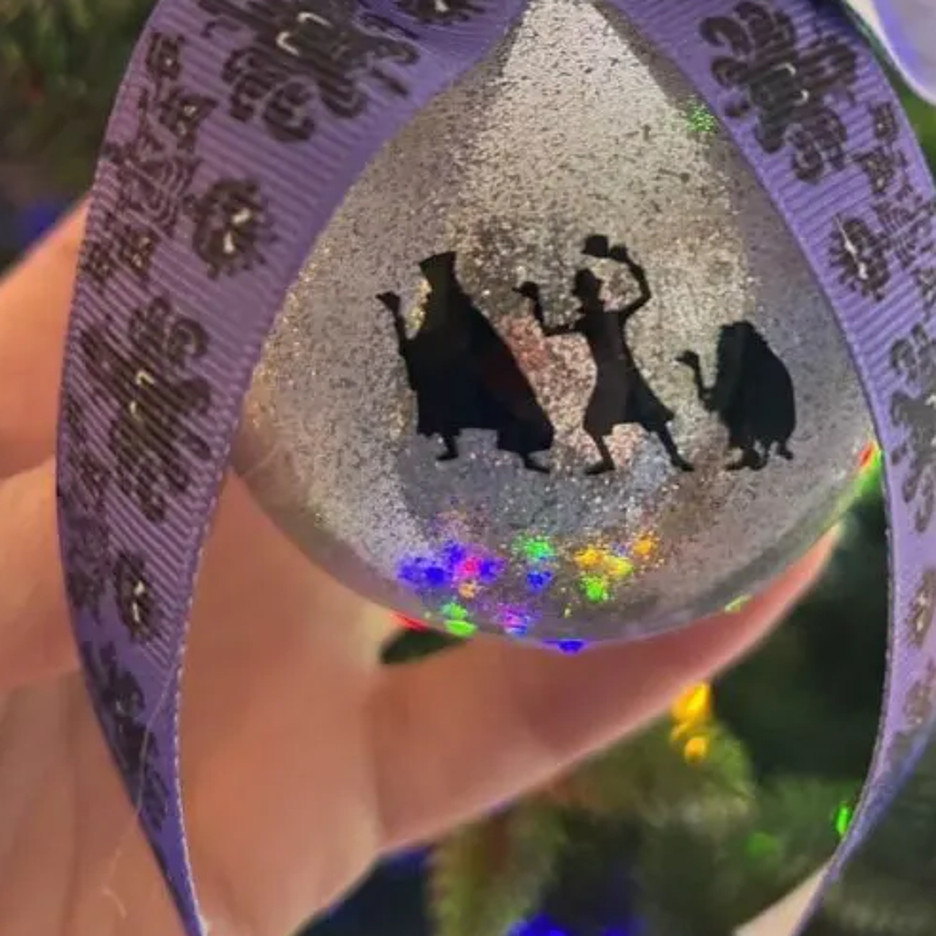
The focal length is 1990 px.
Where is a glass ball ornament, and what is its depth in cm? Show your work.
Location: (556, 354)
Opposite edges: (516, 634), (604, 4)
Size in pixels = √((604 − 516)² + (634 − 4)²) = 636 px
Physical size ≈ 7.5 cm
Depth = focal length × physical size / size in pixels = 1990 × 7.5 / 636 = 23.5 cm
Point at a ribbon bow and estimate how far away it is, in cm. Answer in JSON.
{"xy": [396, 27], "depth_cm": 23.1}
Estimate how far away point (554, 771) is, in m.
0.353
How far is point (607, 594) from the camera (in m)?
0.244
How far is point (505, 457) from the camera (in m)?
0.232
